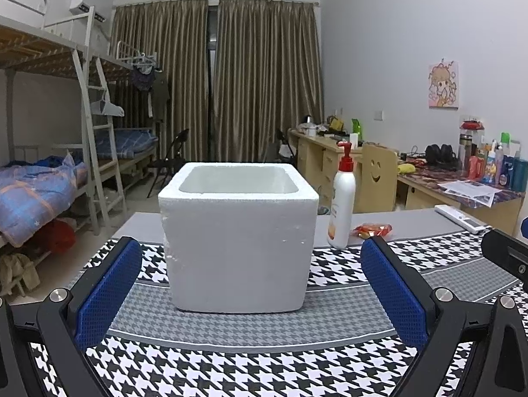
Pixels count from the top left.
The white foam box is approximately 17 centimeters in width.
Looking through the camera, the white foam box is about 28 centimeters away.
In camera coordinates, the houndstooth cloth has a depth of 20 centimeters.
